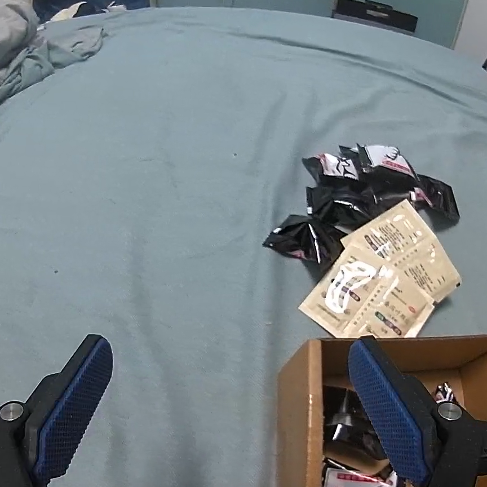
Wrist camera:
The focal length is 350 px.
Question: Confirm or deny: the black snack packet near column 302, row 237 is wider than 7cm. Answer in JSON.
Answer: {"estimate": false}

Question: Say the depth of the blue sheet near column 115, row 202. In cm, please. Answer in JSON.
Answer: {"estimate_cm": 33.6}

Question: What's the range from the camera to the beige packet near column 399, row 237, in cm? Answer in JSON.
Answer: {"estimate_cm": 27.8}

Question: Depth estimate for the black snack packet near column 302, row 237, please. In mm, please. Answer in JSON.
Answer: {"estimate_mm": 296}

